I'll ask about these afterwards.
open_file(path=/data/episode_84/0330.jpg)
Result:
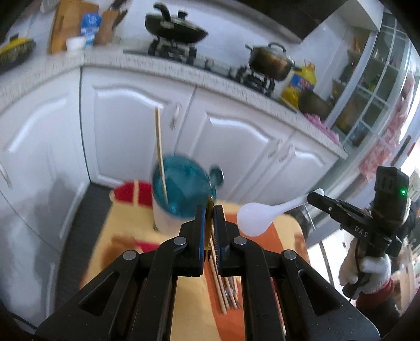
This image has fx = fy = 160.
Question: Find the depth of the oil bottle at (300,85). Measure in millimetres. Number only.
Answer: 818

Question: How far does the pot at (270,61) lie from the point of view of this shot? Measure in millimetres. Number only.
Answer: 592

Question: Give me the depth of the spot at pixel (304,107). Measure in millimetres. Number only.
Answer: 752

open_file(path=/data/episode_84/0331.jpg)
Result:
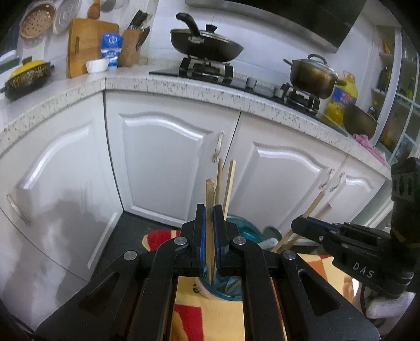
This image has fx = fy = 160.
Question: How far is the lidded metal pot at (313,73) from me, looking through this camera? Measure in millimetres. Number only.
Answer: 471

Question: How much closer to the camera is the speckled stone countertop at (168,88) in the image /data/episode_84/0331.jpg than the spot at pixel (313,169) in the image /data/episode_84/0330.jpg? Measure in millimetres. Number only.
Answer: 411

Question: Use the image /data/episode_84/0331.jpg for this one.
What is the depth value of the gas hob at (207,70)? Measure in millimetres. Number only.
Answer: 582

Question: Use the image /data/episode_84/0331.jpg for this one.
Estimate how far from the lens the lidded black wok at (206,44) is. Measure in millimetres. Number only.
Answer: 444

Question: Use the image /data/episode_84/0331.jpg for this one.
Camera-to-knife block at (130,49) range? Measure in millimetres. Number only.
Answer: 561

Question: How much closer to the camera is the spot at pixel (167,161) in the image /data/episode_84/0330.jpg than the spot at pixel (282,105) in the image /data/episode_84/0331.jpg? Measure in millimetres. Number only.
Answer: 130

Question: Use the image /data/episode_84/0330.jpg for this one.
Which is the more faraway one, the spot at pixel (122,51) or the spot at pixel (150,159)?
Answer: spot at pixel (150,159)

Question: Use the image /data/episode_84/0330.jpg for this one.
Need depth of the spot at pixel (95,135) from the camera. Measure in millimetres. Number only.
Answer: 577

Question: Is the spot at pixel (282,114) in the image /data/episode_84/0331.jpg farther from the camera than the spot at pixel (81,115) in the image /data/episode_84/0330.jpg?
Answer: no

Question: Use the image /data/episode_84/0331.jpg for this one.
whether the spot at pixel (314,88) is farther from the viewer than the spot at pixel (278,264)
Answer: yes

